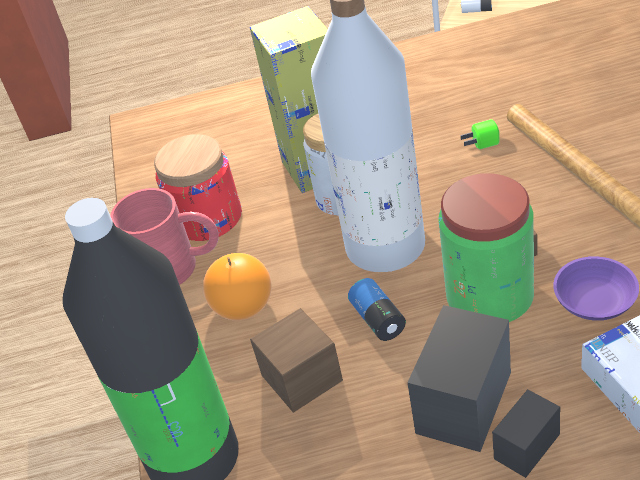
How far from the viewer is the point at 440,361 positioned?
0.851m

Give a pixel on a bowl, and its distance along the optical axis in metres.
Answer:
[596, 288], 0.976 metres

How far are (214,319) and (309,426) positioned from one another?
179 millimetres

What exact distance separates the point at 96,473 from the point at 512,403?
991 mm

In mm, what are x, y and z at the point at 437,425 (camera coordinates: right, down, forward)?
(104, 164, 867)

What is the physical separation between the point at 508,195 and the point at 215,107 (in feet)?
1.732

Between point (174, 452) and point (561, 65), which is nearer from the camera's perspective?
point (174, 452)

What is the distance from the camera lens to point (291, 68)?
1.041 metres

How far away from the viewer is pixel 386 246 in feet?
3.336

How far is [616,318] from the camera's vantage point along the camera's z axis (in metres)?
0.951

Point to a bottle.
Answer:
[146, 349]

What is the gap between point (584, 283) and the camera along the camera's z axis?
0.983 metres

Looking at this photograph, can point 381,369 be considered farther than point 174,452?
Yes

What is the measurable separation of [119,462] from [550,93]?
969 millimetres

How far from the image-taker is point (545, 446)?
33.48 inches

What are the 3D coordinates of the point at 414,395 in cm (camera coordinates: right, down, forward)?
(8.2, 13.5, 84.9)

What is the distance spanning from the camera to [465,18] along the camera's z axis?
199.9cm

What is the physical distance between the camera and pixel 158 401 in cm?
78.7

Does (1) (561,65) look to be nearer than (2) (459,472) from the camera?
No
